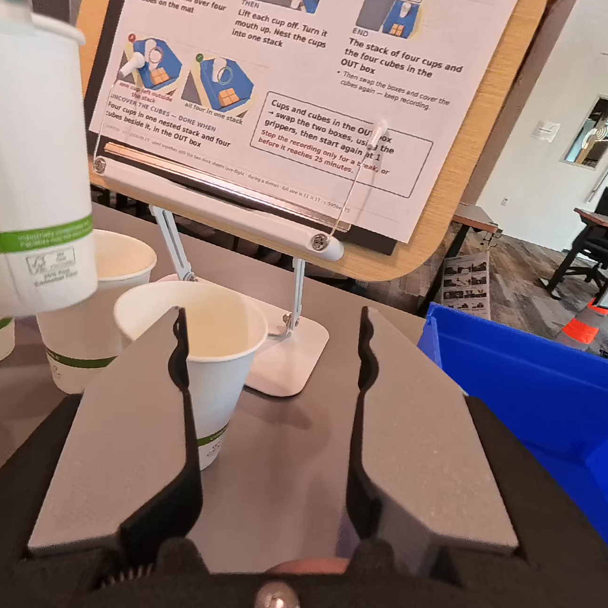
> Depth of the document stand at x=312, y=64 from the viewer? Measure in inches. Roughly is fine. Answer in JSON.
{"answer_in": 12}
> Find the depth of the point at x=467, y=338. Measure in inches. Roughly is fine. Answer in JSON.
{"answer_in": 14}
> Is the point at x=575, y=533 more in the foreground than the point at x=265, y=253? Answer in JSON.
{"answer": true}
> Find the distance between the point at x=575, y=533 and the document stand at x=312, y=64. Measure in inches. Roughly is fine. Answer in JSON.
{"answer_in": 12}
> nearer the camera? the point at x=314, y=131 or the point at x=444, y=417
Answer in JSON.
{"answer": "point at x=444, y=417"}
